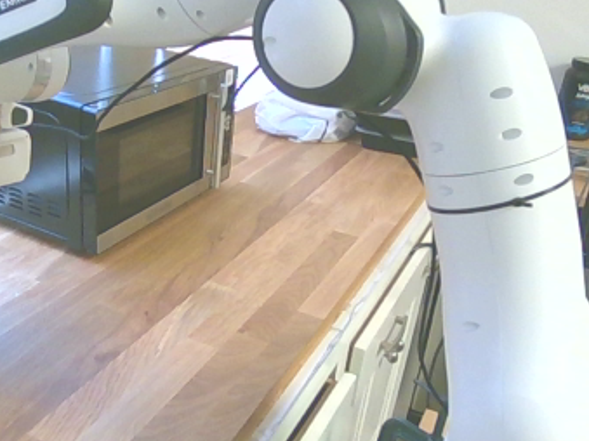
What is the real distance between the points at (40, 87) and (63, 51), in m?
0.046
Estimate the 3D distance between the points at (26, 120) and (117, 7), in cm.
34.1
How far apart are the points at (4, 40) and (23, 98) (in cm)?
13.6
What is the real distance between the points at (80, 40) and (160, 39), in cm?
6.8
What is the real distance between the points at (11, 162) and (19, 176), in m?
0.027
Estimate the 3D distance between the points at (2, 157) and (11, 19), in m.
0.306
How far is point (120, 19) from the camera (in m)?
0.577
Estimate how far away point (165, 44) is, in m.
0.614
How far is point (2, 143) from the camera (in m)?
0.857
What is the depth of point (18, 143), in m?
0.876
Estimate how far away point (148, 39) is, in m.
0.600
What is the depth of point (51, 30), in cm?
57.8
